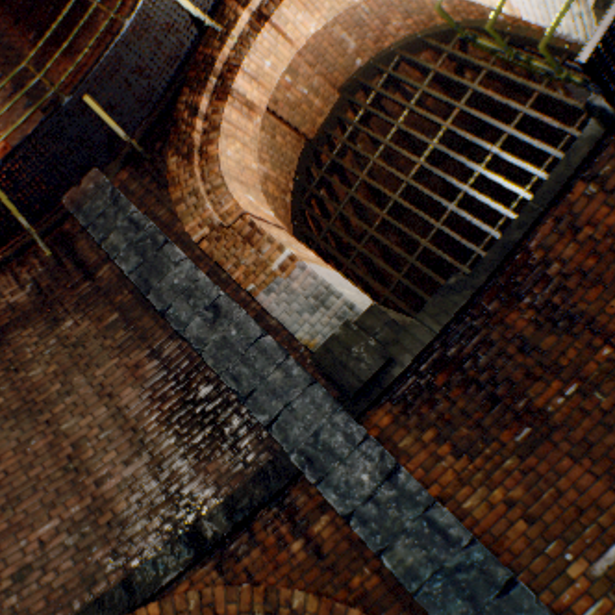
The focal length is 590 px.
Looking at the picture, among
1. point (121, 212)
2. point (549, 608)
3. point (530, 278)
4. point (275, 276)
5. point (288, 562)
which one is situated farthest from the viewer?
point (121, 212)

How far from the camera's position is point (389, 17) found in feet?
30.2

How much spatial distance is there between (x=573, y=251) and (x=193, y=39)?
219 inches

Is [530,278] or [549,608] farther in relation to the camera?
[530,278]

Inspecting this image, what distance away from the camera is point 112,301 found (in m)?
7.07

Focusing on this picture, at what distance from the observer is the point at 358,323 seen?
5.90 m

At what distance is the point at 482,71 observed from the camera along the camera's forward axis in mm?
9032

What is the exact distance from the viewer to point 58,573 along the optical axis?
5.06 meters

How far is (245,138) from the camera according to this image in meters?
8.13

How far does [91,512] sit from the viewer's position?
17.9 feet

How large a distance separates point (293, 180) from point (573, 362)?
630 cm

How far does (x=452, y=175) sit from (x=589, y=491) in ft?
33.8

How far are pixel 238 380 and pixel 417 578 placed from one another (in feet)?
8.01

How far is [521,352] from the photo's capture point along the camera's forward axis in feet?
17.3

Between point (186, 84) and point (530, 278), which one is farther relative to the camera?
point (186, 84)

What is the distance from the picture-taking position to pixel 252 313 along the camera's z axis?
6446 mm

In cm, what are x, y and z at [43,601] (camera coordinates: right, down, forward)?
(-237, 265, 489)

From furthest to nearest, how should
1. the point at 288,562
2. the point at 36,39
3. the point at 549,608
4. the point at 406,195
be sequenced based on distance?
1. the point at 406,195
2. the point at 36,39
3. the point at 288,562
4. the point at 549,608

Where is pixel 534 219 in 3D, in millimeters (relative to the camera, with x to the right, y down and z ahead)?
(1899, -719, 5417)

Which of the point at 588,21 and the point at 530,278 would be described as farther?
the point at 588,21

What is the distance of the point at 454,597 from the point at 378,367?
1.98m

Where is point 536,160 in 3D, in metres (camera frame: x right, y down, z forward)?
(5.32, -3.41, 15.19)

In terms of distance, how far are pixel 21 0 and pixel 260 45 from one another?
449 cm
